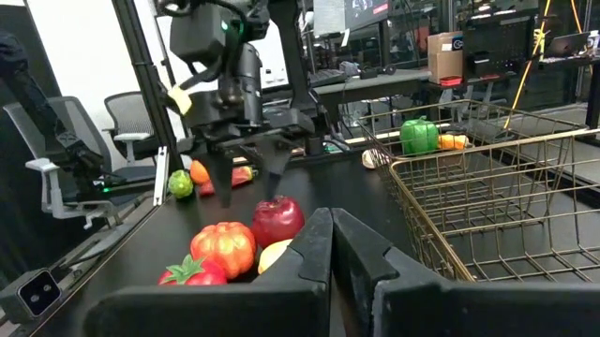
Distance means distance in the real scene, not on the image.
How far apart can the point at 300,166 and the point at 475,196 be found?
1.334ft

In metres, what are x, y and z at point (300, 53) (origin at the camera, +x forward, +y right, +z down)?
(0.647, -0.012, -0.246)

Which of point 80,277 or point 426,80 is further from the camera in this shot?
point 426,80

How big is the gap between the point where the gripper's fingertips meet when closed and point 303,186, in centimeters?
52.9

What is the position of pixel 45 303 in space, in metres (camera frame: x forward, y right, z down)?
(0.371, -0.321, 0.166)

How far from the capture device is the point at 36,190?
82.41 inches

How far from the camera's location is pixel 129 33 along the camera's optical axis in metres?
0.650

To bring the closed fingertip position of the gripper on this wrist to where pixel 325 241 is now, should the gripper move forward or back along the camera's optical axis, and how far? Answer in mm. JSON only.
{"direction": "back", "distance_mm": 32}

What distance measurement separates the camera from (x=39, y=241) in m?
2.090

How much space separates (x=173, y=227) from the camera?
21.95 inches

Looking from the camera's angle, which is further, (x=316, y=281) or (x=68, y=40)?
(x=68, y=40)

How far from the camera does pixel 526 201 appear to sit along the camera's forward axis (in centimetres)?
44.0

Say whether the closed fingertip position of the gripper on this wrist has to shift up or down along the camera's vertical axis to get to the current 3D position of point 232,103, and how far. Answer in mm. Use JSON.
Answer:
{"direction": "up", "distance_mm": 90}

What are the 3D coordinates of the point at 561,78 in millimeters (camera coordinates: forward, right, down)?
(3538, 2989, -1069)

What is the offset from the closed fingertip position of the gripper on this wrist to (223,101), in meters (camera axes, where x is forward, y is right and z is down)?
(0.216, -0.099, -0.091)

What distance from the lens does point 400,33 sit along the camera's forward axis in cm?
375.7

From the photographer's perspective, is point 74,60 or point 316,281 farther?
point 74,60

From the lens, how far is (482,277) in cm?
31.8

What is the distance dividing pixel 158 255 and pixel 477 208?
489 millimetres

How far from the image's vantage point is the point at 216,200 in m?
0.649

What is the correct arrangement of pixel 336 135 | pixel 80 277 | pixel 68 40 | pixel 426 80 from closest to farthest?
pixel 80 277, pixel 336 135, pixel 426 80, pixel 68 40

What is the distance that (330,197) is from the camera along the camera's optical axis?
0.566 metres

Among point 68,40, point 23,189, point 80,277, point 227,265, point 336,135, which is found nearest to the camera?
point 227,265

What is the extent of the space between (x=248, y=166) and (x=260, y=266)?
1.556 feet

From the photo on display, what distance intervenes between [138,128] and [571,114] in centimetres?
457.3

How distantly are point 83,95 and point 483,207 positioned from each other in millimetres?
3353

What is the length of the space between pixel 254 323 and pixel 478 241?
1.344 ft
